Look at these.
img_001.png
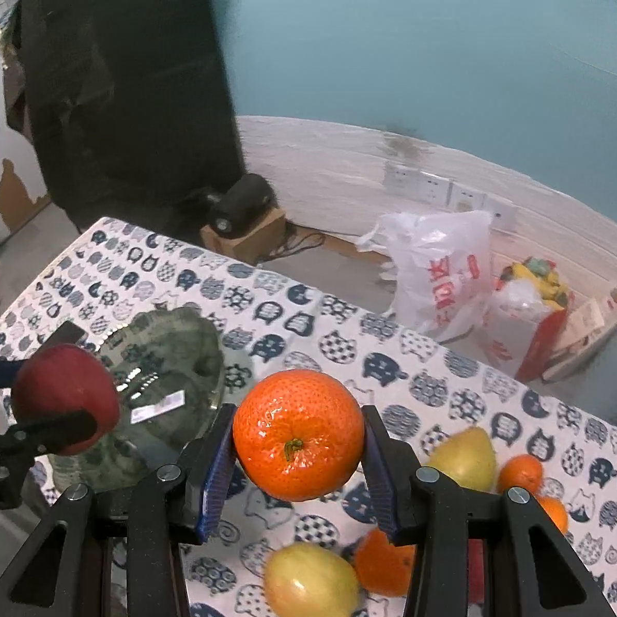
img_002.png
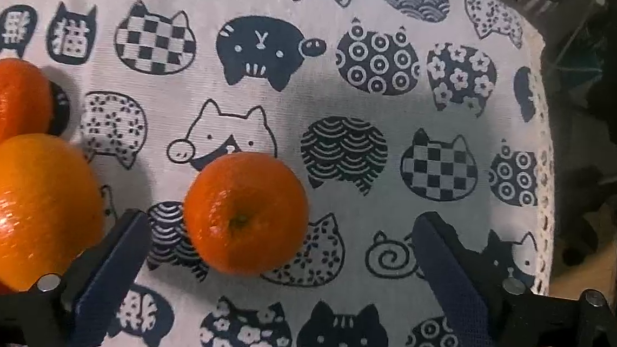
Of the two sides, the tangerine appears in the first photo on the right.
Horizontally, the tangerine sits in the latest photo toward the left.
